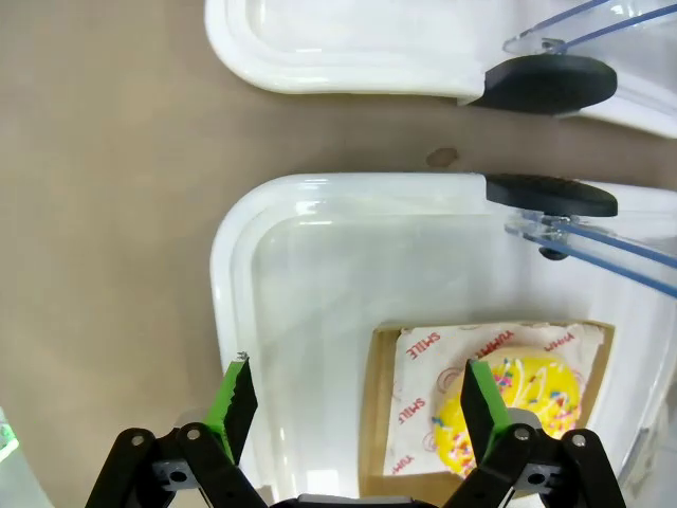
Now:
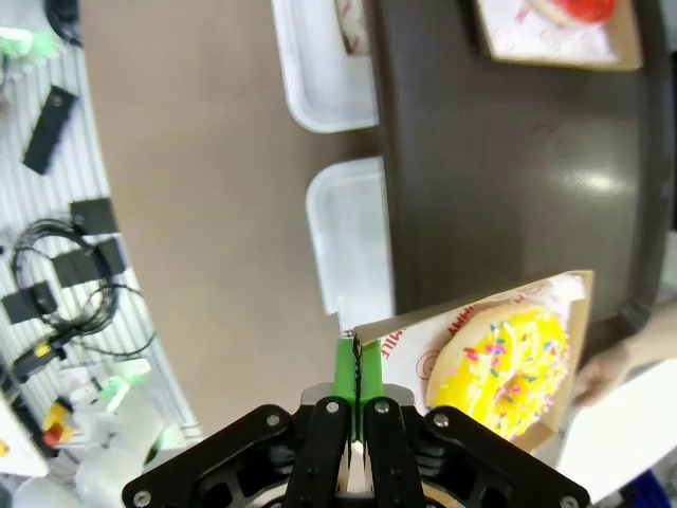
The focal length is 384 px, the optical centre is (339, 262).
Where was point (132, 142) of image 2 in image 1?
out of view
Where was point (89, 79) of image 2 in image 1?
out of view
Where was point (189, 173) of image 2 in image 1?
[34, 161]
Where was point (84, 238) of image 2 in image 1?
out of view
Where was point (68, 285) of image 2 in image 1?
out of view
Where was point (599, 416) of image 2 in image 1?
out of view
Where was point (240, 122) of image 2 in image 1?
[124, 66]
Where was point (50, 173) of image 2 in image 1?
out of view
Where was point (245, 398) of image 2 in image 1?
out of view
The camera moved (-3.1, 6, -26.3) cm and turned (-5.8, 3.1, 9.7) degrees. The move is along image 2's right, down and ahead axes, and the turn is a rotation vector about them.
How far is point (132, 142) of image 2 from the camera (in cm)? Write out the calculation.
Same point in image 1: out of view, so can't triangulate
Estimated depth ≈ 40.2 cm
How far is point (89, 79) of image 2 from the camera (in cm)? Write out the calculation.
Same point in image 1: out of view, so can't triangulate
Estimated depth ≈ 36.5 cm
